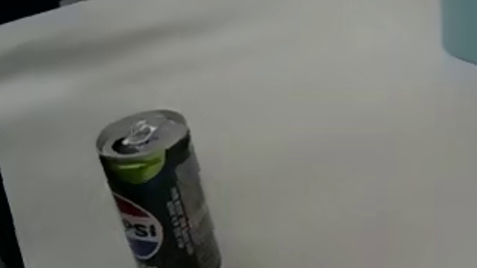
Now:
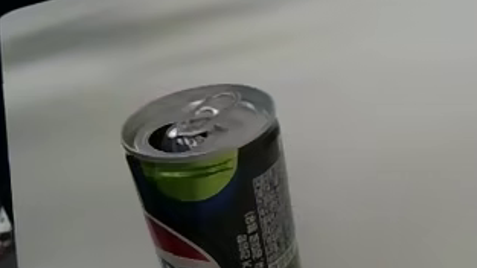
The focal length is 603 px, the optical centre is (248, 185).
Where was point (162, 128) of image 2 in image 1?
[119, 139]
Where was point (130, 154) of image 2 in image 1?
[101, 156]
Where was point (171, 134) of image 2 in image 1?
[125, 143]
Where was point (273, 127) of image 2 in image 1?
[186, 135]
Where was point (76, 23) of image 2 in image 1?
[41, 44]
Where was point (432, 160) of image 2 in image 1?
[314, 151]
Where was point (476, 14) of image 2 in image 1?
[365, 34]
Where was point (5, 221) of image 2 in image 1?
out of view
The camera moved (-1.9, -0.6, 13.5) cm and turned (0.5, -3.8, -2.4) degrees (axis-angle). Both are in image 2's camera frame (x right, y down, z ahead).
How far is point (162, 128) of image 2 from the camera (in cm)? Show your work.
Match in image 1: (119, 139)
Lens distortion: small
With the camera's turn undone = (119, 139) rotated by (-0.5, 3.8, 2.4) degrees = (162, 140)
Parallax in y = 140 - 128 = 12 px
Pixels from centre = 140 - 185 = -45 px
Depth = (focal length * move down - pixels from centre * move ahead) / parallax = (603 * (-0.6) - (-45) * 13.5) / 12 = (-361.8 - (-607.5)) / 12 = 245.7 / 12 = 20.5 cm
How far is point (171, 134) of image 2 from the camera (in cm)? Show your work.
Match in image 1: (125, 143)
Lens distortion: small
With the camera's turn undone = (125, 143) rotated by (-0.5, 3.8, 2.4) degrees = (168, 144)
Parallax in y = 144 - 134 = 10 px
Pixels from centre = 144 - 185 = -41 px
Depth = (focal length * move down - pixels from centre * move ahead) / parallax = (603 * (-0.6) - (-41) * 13.5) / 10 = (-361.8 - (-553.5)) / 10 = 191.7 / 10 = 19.2 cm
